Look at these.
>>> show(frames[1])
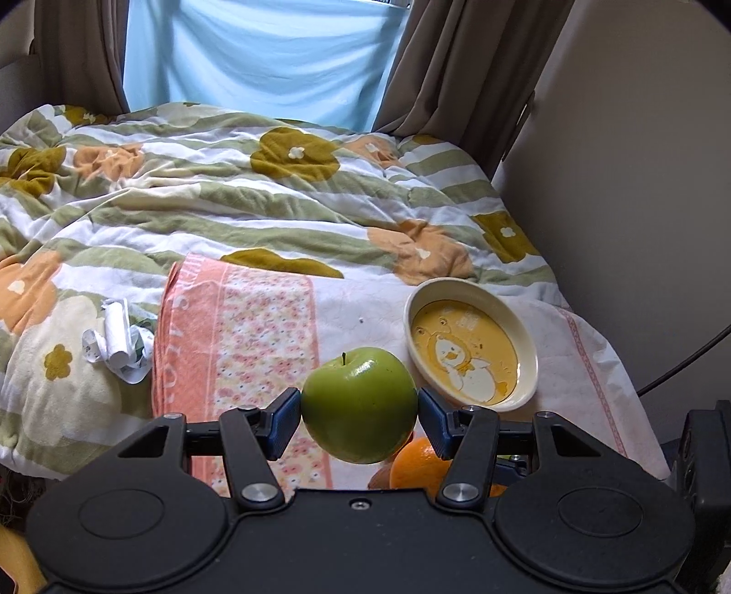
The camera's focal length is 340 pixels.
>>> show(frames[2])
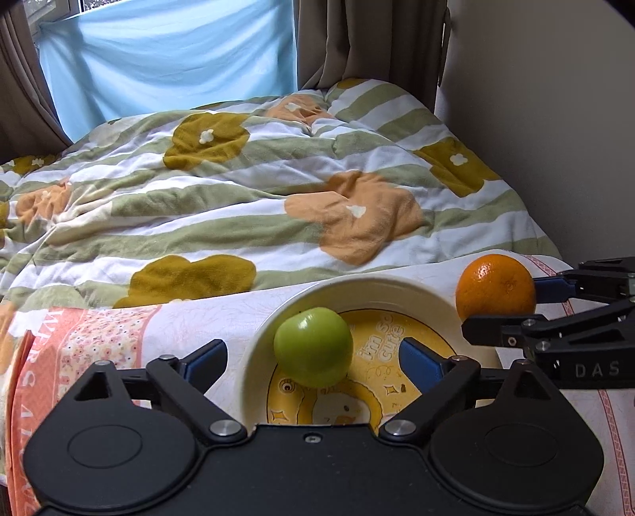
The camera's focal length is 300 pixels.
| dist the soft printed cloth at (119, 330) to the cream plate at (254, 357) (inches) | 6.3 |
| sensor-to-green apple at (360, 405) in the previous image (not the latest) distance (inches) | 5.1 |
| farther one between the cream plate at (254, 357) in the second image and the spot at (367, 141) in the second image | spot at (367, 141) in the second image |
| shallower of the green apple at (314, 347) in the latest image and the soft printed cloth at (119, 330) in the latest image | green apple |
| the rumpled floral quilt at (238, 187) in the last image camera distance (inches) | 25.0 |
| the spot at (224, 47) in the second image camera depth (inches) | 36.7 |
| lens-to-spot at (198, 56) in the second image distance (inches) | 36.6 |
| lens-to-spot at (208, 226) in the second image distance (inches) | 21.8 |
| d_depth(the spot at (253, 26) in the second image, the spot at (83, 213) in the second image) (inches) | 12.1 |
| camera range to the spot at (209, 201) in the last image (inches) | 24.1 |
